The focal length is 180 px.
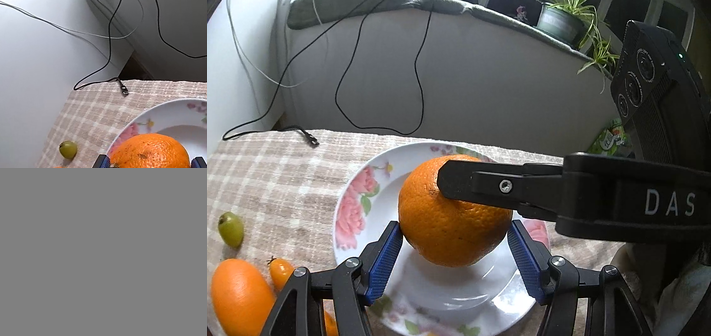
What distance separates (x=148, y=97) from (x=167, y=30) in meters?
0.321

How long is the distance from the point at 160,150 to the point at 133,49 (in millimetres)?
604

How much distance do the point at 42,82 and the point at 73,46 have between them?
14.5 cm

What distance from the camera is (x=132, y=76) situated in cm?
73.0

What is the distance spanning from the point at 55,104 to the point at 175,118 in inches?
15.76

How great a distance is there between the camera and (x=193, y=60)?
0.531 meters

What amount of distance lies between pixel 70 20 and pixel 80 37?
0.063 metres

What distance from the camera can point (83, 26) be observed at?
22.18 inches

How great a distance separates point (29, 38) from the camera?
46.8 cm

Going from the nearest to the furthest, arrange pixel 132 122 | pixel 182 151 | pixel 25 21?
1. pixel 182 151
2. pixel 132 122
3. pixel 25 21

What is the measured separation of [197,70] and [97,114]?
0.418 metres

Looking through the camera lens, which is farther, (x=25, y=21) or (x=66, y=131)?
(x=25, y=21)

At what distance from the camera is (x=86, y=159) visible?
0.926 feet

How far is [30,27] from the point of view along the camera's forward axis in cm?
46.7

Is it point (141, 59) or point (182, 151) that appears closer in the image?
point (182, 151)

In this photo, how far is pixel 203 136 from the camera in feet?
0.477

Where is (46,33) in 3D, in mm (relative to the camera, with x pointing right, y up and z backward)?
(-175, 152, -494)

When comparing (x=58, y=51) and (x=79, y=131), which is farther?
(x=58, y=51)

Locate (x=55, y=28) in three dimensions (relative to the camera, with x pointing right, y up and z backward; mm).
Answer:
(-152, 170, -511)

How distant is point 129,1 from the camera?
485 millimetres

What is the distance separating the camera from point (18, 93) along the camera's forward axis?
0.450 meters

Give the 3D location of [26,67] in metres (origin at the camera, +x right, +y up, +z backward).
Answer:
(-0.218, 0.053, -0.464)

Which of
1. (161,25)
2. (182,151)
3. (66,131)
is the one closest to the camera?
(182,151)
